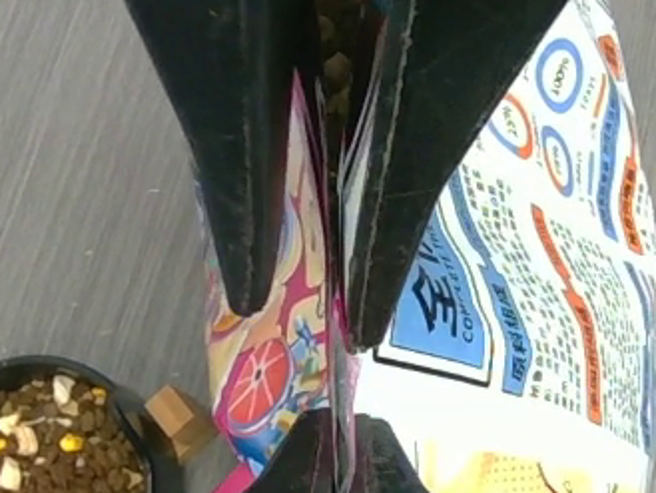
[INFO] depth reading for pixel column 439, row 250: 18.9cm
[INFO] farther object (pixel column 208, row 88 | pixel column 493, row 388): pixel column 493, row 388
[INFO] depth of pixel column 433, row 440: 17.3cm
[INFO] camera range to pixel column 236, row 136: 11.0cm
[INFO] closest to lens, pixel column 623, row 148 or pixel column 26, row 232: pixel column 623, row 148
